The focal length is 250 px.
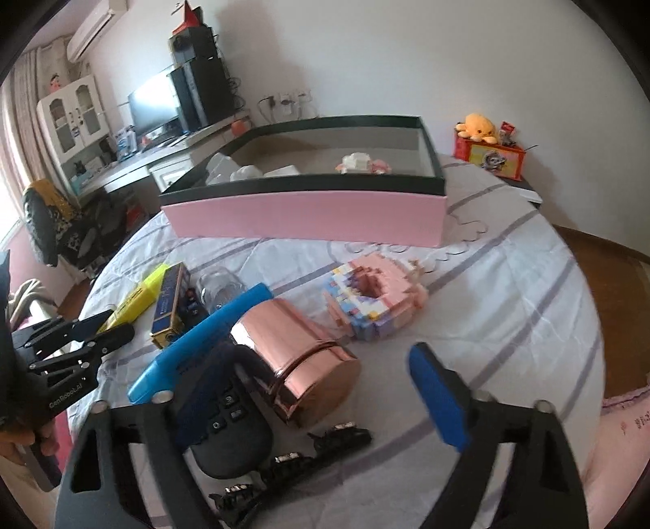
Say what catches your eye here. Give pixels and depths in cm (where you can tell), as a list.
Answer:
- clear glass jar (222, 285)
- rose-gold cylinder (301, 362): 9.5 cm
- pastel block model (374, 299): 13.3 cm

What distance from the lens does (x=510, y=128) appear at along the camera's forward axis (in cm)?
79.6

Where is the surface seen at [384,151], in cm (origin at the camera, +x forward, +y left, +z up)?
(33.0, -9.6, 18.9)

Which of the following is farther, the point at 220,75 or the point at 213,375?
the point at 220,75

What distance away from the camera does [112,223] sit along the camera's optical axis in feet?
4.285

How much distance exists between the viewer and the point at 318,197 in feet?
0.594

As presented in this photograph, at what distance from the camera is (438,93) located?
847 millimetres

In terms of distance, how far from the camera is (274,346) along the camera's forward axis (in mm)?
103

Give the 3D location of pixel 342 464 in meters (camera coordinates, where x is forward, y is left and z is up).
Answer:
(0.093, -0.010, -0.086)

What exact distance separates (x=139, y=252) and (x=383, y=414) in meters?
0.310

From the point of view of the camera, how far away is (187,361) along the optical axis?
0.108 metres

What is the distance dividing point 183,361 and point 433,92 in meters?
1.332

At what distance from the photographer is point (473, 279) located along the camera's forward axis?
152 mm

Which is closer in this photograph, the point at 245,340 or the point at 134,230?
the point at 245,340

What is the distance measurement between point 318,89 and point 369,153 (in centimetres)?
101.1

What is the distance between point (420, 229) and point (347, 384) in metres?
0.126

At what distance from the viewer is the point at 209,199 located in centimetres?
20.9

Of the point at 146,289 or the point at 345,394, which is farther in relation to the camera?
the point at 146,289
